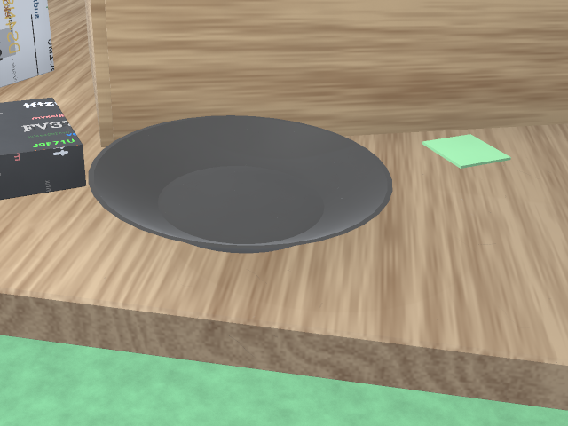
Q1. Let me know the depth of the plate at (240, 183). Round it.
A1. 0.45 metres

Q2. Guess how far the tile at (466, 151) is from the lens. Round it.
A2. 0.52 metres

Q3. nearer the camera? the spot at pixel (350, 197) or the spot at pixel (172, 416)
A3. the spot at pixel (350, 197)

Q4. What distance separates the spot at pixel (370, 185) from the camera? Round it.
A4. 0.42 metres

Q5. Depth reading at the spot at pixel (407, 12)? Round it.
A5. 0.50 metres

Q6. I want to know how far the spot at pixel (467, 87) is from the camera. Round it.
A6. 0.55 metres

